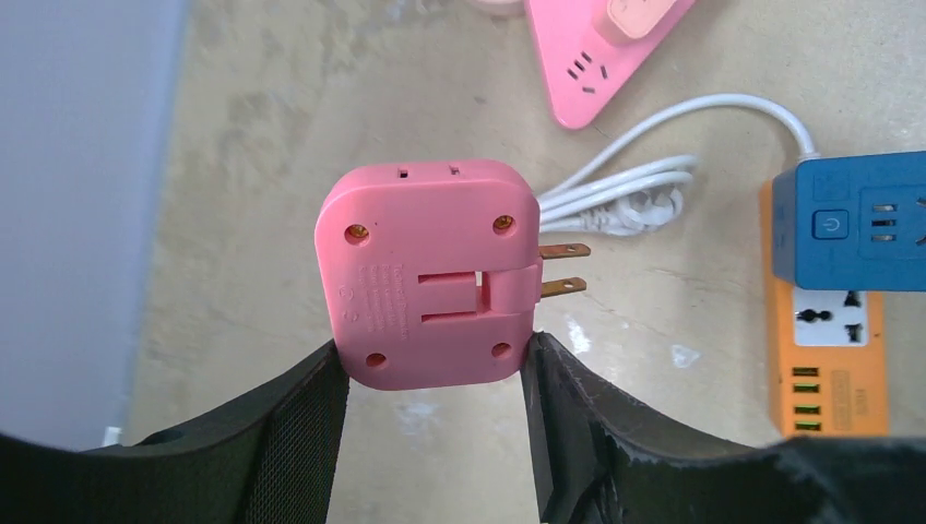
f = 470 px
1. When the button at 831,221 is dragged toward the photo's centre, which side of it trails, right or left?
right
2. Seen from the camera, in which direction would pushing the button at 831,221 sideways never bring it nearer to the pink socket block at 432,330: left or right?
right
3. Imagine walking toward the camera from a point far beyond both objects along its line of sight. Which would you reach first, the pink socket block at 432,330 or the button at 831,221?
the button
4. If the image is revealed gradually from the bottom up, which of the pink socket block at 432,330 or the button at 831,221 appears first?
the pink socket block
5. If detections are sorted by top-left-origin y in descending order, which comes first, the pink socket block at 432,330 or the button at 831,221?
the pink socket block
